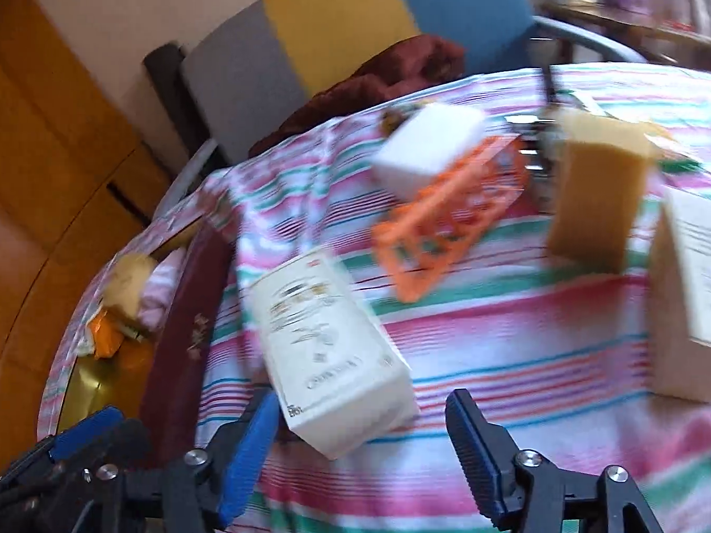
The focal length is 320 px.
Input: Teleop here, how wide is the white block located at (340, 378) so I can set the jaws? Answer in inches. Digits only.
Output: 2.0
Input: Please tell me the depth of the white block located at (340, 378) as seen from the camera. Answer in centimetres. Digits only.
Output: 12.3
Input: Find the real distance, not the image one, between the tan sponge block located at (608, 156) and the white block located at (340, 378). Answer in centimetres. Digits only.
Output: 16.8
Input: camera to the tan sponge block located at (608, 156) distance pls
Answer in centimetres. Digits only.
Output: 11.3
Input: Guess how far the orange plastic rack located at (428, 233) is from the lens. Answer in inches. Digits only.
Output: 8.7
